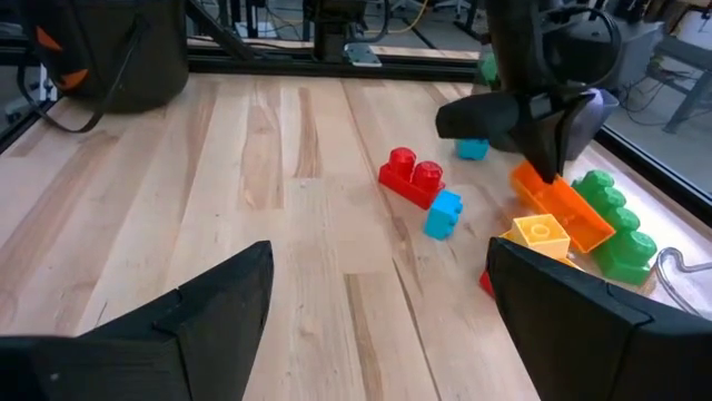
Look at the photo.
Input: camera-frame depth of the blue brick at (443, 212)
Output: roughly 0.31 m
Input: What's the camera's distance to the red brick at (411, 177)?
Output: roughly 0.37 m
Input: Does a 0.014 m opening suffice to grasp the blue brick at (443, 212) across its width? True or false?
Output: false
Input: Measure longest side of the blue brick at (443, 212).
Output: roughly 0.04 m
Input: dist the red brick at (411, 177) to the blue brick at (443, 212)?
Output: roughly 0.07 m
